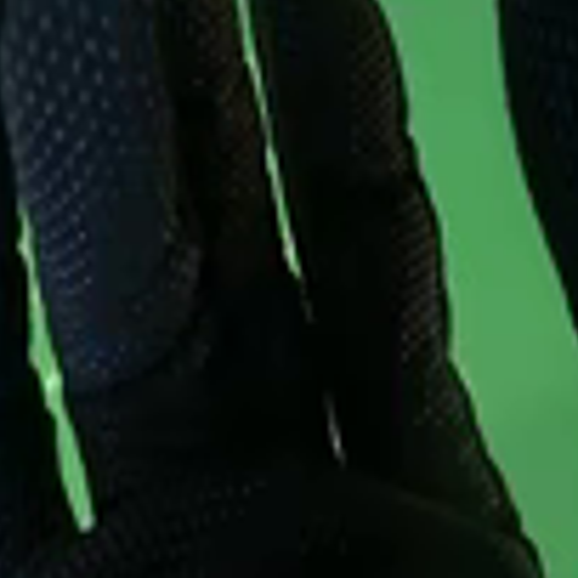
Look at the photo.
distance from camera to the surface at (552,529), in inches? 33.0 inches
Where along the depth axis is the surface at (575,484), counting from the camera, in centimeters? 83.5 centimeters
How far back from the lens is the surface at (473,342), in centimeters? 79.3 centimeters
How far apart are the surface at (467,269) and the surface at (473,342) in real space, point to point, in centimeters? 5.2 centimeters
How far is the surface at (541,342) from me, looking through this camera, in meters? 0.804 meters
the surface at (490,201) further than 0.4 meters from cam yep
